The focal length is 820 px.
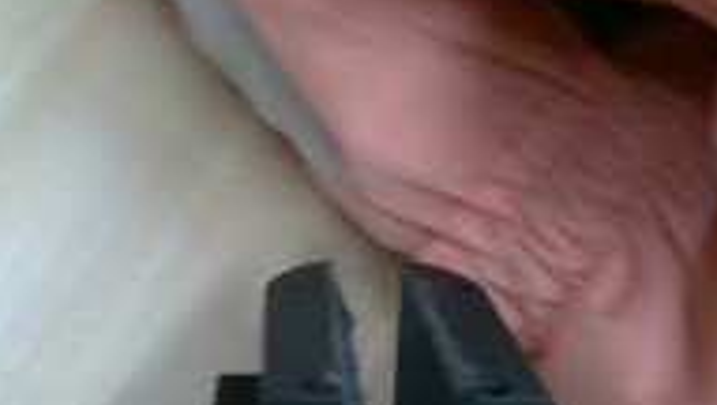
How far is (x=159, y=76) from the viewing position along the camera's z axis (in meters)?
0.156

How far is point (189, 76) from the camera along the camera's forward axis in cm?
15.7

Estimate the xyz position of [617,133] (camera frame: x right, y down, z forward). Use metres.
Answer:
(0.040, -0.010, 0.132)

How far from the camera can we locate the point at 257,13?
0.135 metres

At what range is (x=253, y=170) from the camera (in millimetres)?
150

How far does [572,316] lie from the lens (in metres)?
0.121

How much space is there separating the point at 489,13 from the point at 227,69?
0.162 feet

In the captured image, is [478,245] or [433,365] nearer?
[433,365]

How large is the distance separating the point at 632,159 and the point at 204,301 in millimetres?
72

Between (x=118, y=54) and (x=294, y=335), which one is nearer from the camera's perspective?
(x=294, y=335)

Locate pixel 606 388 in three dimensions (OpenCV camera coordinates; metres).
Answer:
(0.034, 0.026, 0.113)

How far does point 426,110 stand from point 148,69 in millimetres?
58

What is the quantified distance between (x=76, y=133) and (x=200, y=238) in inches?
1.21

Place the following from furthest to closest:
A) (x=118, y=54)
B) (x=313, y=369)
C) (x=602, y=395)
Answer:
(x=118, y=54) > (x=602, y=395) > (x=313, y=369)

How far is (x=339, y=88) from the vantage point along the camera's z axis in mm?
129

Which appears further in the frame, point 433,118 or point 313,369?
point 433,118

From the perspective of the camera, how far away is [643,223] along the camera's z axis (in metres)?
0.124

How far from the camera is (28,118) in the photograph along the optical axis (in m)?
0.147

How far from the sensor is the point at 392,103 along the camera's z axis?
13.0 cm

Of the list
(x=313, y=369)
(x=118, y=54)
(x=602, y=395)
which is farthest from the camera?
(x=118, y=54)

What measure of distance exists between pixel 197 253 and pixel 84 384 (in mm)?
30

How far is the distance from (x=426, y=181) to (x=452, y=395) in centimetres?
5.3

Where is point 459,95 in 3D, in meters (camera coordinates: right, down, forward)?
(0.016, -0.017, 0.132)
